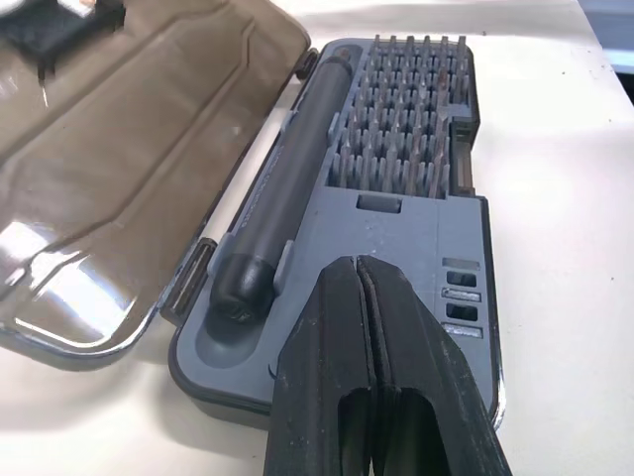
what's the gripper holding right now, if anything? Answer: it doesn't look like it's holding anything, since its fingers are closed together.
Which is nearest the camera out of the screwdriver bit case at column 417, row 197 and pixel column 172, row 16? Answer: The screwdriver bit case at column 417, row 197.
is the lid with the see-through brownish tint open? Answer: yes, it's open
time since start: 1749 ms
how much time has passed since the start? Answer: it's been 1749 ms since the start.
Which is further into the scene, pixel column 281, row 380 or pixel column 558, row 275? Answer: Pixel column 558, row 275.
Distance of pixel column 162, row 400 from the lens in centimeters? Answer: 10.3cm.
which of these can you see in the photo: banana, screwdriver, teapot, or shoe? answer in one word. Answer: screwdriver
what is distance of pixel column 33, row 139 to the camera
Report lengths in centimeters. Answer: 12.5cm.
